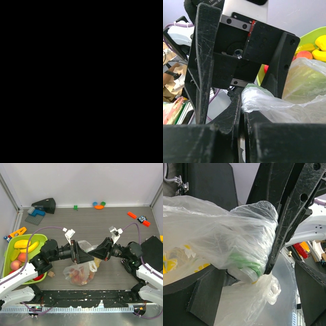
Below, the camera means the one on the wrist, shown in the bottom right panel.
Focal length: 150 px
front-most of point (235, 211), point (299, 257): Point (235, 211).
point (319, 286) camera depth: 0.082 m.
spatial distance point (313, 282) to point (177, 315): 0.079 m.
point (218, 299) rearward offset from point (177, 315): 0.062 m.
point (313, 282) depth: 0.091 m.
range point (218, 299) to point (235, 211): 0.077 m.
